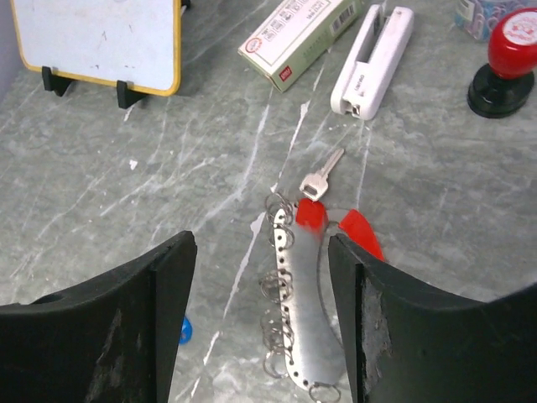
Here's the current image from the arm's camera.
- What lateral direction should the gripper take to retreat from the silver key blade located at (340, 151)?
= left
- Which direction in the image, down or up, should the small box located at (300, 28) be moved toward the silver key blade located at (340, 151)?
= down
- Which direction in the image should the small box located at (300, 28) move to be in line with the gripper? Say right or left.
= left
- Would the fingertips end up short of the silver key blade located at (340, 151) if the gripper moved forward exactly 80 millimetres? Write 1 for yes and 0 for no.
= 1
